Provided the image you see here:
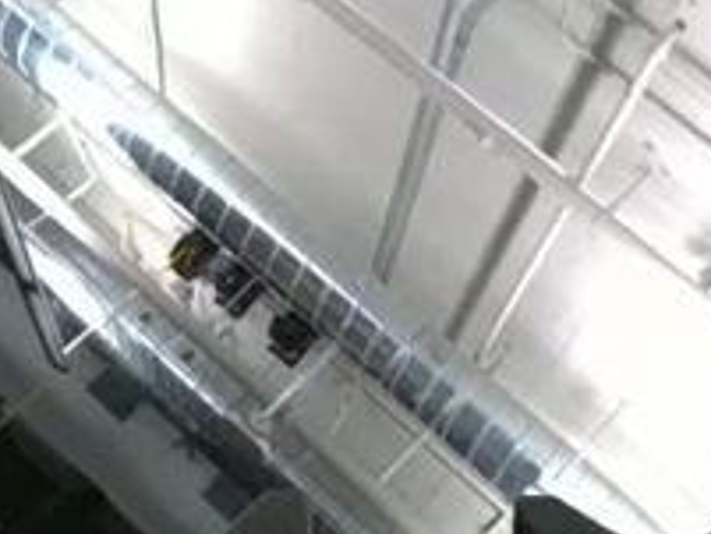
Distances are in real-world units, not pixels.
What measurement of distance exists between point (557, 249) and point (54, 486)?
110.02 inches

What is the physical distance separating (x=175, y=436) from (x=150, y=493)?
0.308 metres

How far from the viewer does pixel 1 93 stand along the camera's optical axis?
16.274 feet

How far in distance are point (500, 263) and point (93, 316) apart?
239.2 cm

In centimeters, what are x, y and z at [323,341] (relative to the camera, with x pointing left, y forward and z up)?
(14.3, 496.8, -32.9)

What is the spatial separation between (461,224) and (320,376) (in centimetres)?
141.8

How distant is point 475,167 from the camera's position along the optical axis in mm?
3571

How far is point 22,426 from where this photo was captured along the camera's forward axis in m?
5.257

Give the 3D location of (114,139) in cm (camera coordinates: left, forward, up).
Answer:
(97.1, 462.8, 50.4)

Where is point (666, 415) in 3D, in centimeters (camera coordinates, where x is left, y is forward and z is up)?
(-103.4, 382.5, -50.1)

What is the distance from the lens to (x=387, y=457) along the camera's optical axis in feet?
16.617

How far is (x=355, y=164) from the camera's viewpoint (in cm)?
405.5

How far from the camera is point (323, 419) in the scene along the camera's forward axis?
5133 mm

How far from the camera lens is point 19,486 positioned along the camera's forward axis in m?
5.129

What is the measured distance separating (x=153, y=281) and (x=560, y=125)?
256.2cm

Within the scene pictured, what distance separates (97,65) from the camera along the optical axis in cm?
434.2

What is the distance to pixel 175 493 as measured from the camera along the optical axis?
17.622 ft
